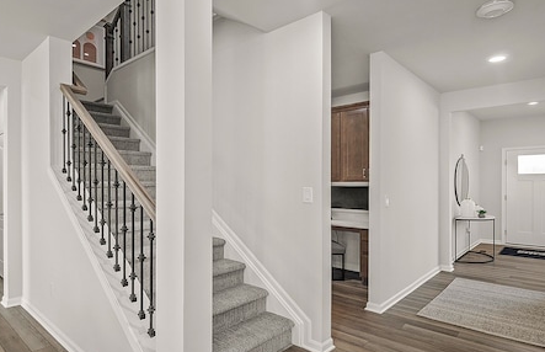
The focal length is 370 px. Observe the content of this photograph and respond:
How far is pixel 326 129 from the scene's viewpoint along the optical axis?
9.38 ft

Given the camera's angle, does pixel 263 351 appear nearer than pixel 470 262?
Yes

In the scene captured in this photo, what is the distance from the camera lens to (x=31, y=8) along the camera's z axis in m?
2.74

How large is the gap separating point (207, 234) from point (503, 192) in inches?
293

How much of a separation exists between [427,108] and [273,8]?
2907mm

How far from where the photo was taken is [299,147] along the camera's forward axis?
116 inches

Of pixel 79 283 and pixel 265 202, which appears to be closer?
pixel 79 283

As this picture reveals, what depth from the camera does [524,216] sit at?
7.29m

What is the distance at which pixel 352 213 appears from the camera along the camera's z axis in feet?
16.3

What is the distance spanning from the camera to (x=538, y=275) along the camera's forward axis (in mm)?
5130

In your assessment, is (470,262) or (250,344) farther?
(470,262)

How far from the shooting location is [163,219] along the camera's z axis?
1.87 m

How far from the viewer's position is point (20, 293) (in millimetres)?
3709

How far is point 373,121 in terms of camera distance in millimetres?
3705

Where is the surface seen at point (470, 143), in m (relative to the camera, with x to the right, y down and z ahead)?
(3.66, -0.59, 6.99)

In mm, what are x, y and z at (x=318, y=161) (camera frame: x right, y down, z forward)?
(341, -102, 2806)

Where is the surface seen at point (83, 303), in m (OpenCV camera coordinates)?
(-1.36, 0.92, 2.54)

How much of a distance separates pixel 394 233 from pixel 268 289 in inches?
62.0

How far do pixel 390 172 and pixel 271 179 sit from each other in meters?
1.40

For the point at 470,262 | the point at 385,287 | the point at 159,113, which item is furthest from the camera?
the point at 470,262

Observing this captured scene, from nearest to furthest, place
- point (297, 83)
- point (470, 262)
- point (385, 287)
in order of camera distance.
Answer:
point (297, 83) → point (385, 287) → point (470, 262)

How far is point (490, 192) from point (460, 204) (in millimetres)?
1852

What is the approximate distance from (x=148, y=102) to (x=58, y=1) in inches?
83.5
